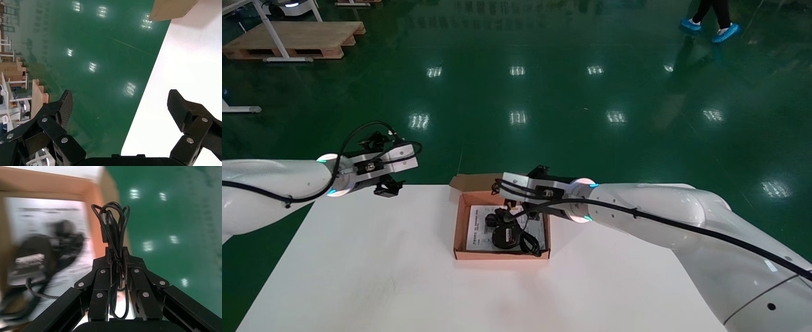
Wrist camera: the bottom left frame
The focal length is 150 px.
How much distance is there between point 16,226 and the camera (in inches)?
9.94

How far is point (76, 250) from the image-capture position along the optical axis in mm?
320

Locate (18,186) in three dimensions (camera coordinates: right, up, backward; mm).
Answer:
(-159, 107, -255)

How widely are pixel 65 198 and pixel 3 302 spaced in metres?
0.224

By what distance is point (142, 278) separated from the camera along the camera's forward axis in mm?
105

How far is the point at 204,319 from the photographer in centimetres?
7.4

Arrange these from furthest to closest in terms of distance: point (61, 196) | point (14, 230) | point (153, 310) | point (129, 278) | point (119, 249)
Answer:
1. point (61, 196)
2. point (14, 230)
3. point (119, 249)
4. point (129, 278)
5. point (153, 310)

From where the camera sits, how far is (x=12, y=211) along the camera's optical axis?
0.253 metres

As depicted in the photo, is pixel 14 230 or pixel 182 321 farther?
pixel 14 230

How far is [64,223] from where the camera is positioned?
0.310 meters

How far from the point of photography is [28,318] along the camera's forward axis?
0.794ft

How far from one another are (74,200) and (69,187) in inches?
1.32

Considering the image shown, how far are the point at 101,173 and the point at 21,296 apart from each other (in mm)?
341

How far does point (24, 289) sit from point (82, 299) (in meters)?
0.200

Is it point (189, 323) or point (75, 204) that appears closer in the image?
point (189, 323)

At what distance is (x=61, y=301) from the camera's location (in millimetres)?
85

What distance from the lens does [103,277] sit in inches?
4.23

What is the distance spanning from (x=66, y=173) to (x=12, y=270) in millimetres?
235

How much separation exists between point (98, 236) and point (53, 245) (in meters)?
0.091

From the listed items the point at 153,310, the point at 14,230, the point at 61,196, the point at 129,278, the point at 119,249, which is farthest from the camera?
the point at 61,196

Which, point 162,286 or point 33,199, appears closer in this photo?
point 162,286

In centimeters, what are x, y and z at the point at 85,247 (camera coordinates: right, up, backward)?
(-5.7, 0.3, -33.6)

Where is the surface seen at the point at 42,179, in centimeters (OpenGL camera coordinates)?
(-11.9, 12.1, -25.9)
